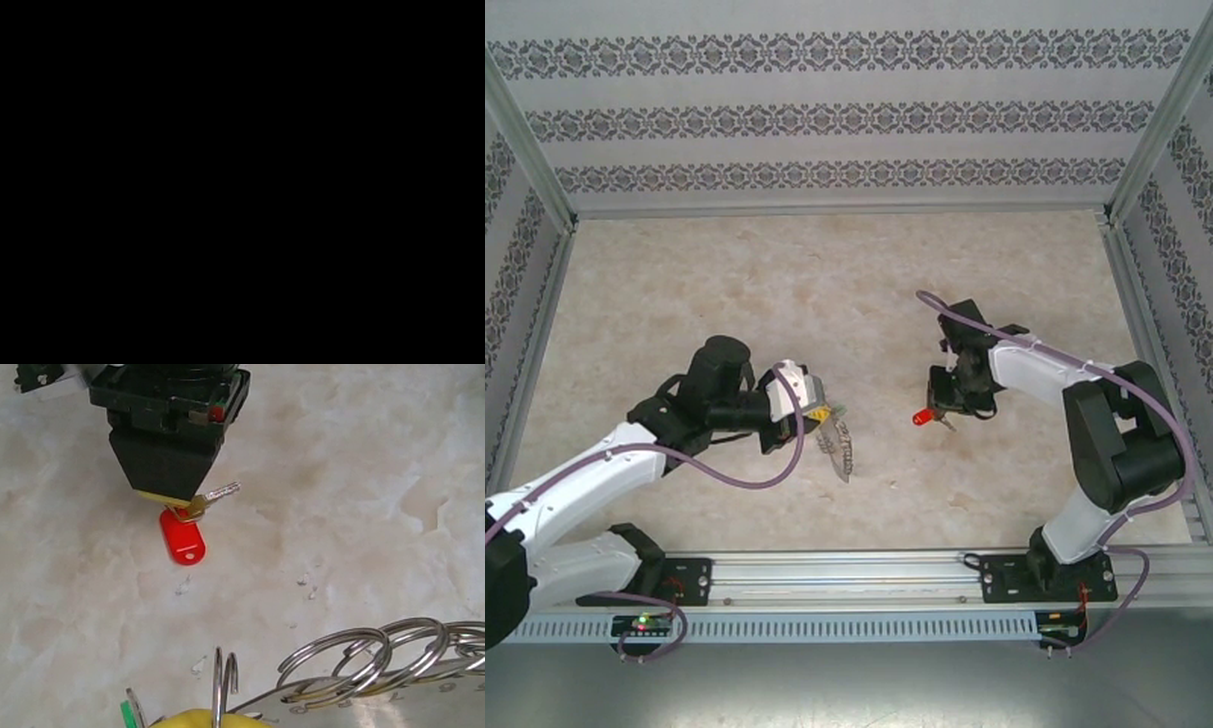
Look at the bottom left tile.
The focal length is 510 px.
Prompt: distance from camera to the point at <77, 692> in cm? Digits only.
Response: 26.8

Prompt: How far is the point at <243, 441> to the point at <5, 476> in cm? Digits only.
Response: 18.0

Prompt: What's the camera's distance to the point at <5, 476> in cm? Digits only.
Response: 36.9

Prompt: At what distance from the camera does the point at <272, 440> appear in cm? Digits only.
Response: 37.9

